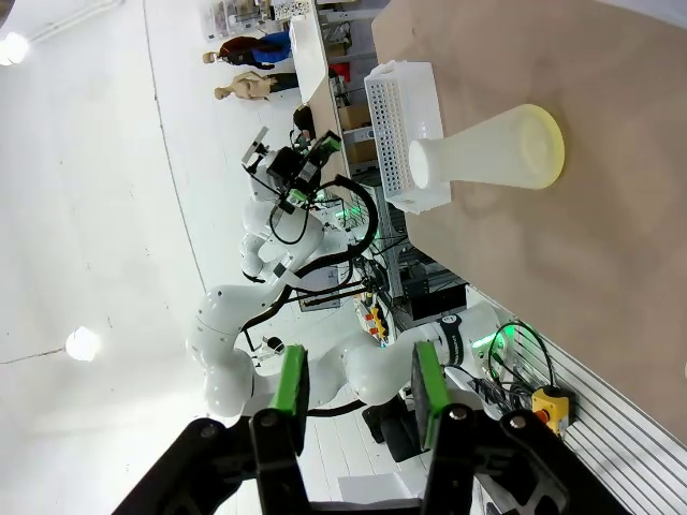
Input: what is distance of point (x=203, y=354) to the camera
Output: 79 cm
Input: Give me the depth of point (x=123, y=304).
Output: 404 cm
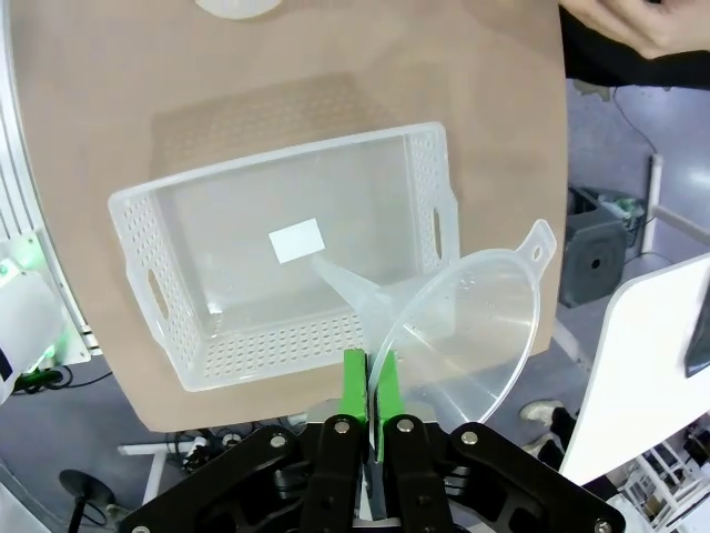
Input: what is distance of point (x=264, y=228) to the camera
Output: 40 cm
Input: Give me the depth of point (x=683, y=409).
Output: 78 cm
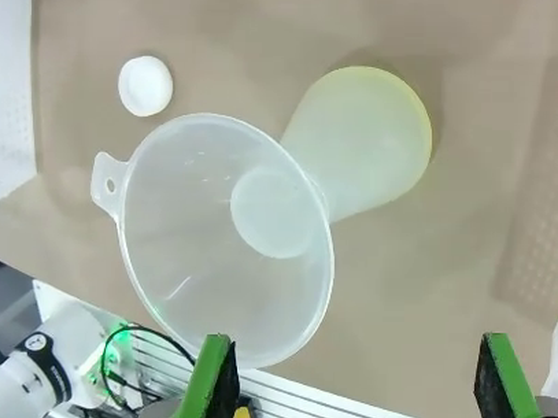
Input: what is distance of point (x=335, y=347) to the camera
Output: 45 cm
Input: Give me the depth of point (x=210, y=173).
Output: 21 cm
